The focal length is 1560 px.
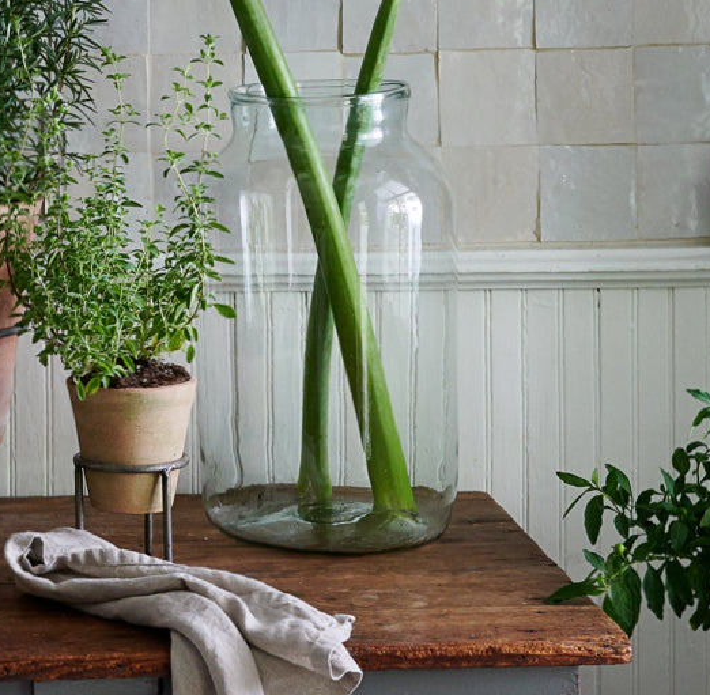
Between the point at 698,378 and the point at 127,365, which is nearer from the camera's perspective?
the point at 127,365

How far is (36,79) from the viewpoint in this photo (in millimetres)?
1818

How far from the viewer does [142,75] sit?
1.89 m

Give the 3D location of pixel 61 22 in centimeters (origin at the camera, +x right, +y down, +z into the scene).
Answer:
(-33, -36, 176)

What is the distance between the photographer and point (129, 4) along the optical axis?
6.20 feet

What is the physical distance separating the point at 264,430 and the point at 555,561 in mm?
551

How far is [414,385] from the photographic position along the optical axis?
5.39ft

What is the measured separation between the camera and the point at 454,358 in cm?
168

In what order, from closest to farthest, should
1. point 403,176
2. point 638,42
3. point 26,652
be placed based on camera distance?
point 26,652, point 403,176, point 638,42

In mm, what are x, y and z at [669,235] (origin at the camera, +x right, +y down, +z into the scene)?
(393, -139, 1943)

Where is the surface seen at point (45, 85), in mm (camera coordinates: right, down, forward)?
(-332, -282, 1687)

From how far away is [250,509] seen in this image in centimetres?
165

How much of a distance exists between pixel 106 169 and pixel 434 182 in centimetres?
37

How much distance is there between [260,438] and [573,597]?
39 cm

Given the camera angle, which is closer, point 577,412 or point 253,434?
point 253,434

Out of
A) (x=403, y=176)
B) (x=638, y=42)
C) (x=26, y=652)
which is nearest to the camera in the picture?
(x=26, y=652)

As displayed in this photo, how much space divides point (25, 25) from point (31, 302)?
35 cm

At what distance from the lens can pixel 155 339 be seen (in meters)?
1.55

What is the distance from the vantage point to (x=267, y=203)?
63.5 inches

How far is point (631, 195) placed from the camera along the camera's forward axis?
6.36 feet

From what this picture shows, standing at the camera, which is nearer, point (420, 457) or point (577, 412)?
point (420, 457)

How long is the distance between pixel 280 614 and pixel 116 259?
1.30ft

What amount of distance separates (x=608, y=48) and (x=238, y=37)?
1.49 ft
